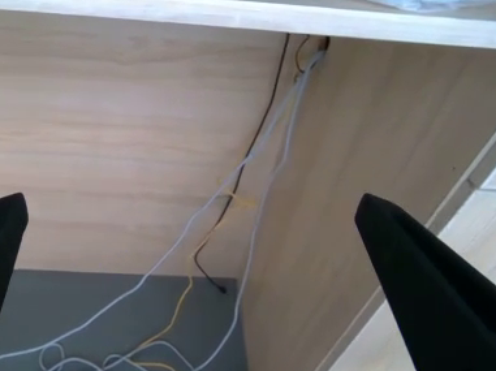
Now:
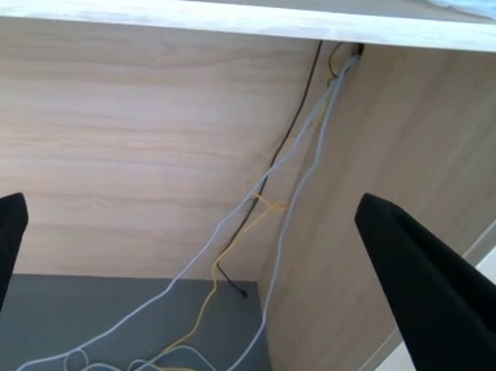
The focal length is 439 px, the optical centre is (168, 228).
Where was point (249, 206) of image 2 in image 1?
[224, 202]
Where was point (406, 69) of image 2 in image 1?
[364, 64]
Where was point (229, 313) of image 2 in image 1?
[206, 309]
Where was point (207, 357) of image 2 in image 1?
[182, 352]
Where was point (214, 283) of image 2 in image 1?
[189, 279]
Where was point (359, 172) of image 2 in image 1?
[324, 167]
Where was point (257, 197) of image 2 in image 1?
[230, 192]
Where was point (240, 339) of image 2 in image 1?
[216, 335]
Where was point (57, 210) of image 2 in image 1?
[33, 204]
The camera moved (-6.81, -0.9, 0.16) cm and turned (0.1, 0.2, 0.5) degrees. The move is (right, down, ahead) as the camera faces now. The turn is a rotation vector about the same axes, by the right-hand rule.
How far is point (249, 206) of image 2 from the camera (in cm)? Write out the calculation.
Same point in image 1: (224, 202)
Lens distortion: small
Corrected for the turn = (224, 202) rotated by (-0.1, -0.2, -0.5) degrees = (222, 202)
Disparity in x = 222 − 249 = -27 px
Pixels from centre = 222 − 168 = 54 px
Depth = (focal length × move right − pixels from centre × move ahead) / disparity = (439 × (-6.81) − 54 × 0.16) / (-27) = (-2989.59 − 8.64) / (-27) = -2998.23 / (-27) = 111.0 cm
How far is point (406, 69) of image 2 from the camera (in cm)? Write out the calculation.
Same point in image 1: (364, 64)
Lens distortion: small
Corrected for the turn = (364, 64) rotated by (-0.1, -0.2, -0.5) degrees = (361, 63)
Disparity in x = 361 − 406 = -45 px
Pixels from centre = 361 − 168 = 193 px
Depth = (focal length × move right − pixels from centre × move ahead) / disparity = (439 × (-6.81) − 193 × 0.16) / (-45) = (-2989.59 − 30.88) / (-45) = -3020.47 / (-45) = 67.1 cm
